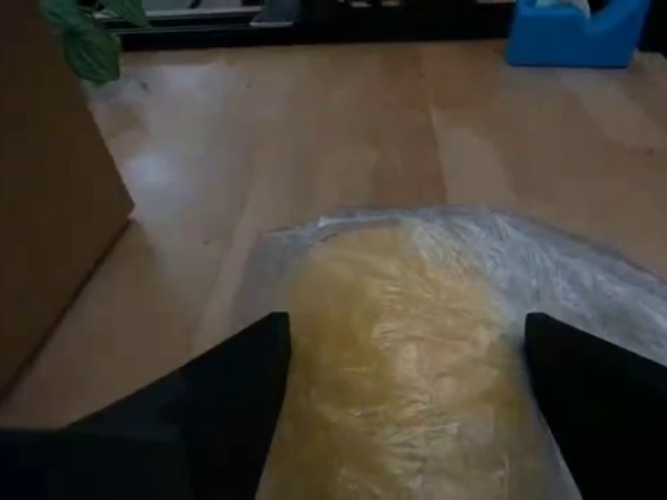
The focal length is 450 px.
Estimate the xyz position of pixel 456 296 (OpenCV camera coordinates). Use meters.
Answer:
(0.030, 0.011, 0.106)

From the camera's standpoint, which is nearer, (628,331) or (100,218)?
(628,331)

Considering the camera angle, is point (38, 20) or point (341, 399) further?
point (38, 20)

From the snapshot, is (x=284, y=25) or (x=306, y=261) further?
(x=284, y=25)

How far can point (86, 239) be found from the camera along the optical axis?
230mm

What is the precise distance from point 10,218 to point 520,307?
7.64 inches

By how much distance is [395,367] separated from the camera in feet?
0.323

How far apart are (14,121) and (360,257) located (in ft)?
0.540

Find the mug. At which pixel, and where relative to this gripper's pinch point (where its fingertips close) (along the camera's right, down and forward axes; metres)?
(400, 363), offset (-0.003, 0.005, -0.010)

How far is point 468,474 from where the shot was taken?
89 millimetres

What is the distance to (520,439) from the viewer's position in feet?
0.299

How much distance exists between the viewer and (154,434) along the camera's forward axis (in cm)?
5.5

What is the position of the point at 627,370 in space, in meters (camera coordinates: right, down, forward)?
(0.049, 0.020, 0.070)

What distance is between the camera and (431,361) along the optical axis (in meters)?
0.099

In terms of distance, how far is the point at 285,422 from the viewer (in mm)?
99

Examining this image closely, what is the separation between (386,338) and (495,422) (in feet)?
0.095

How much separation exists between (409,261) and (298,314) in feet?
0.099

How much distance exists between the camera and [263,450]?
0.088m
